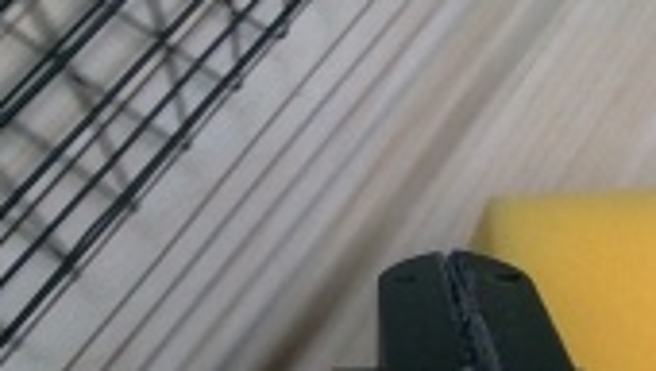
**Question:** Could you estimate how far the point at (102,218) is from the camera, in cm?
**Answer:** 13.8

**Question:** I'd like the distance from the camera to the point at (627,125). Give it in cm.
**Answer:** 14.9

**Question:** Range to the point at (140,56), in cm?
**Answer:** 15.0

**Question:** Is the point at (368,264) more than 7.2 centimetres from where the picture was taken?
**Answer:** Yes.

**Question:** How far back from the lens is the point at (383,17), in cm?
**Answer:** 15.5

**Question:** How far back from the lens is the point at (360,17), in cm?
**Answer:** 15.5

